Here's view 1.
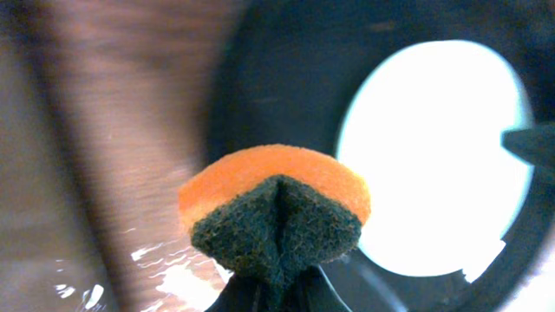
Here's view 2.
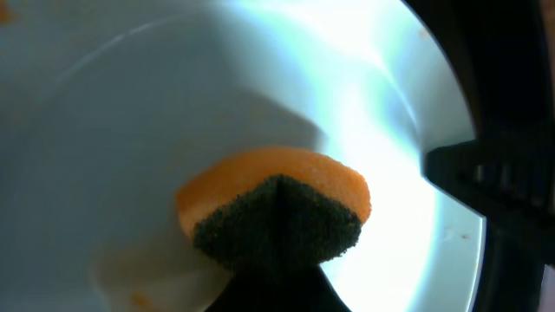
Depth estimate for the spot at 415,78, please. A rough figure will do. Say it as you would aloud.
Twelve centimetres.

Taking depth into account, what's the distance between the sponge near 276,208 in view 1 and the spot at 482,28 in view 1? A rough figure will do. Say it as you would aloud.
Twenty-eight centimetres.

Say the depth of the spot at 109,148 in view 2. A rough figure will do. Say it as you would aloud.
Eight centimetres.

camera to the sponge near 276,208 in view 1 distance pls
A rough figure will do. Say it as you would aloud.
Seven centimetres.

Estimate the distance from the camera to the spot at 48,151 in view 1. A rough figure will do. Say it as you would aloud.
Sixteen centimetres.

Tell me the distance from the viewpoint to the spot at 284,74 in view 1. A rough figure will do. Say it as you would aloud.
Twenty centimetres.

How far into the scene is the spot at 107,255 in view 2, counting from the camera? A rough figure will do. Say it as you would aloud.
Eight centimetres.

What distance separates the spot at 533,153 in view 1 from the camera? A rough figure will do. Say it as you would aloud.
Twenty-three centimetres.

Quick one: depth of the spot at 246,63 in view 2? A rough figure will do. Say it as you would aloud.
Ten centimetres.

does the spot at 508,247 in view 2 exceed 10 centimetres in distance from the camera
Yes.

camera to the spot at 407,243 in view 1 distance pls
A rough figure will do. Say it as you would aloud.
Twenty-five centimetres.

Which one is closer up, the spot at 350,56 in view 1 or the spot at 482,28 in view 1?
The spot at 350,56 in view 1.

